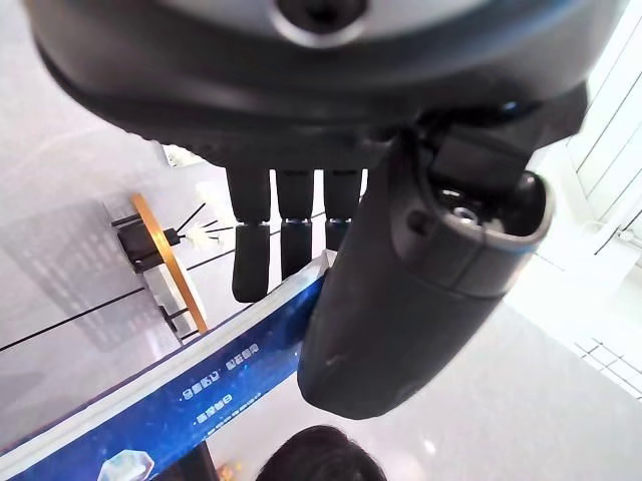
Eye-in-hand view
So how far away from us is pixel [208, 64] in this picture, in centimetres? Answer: 4.2 cm
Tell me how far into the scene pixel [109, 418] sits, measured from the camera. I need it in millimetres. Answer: 97 mm
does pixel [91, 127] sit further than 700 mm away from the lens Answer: no
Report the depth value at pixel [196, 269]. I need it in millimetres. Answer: 585 mm
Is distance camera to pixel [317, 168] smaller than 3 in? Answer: no
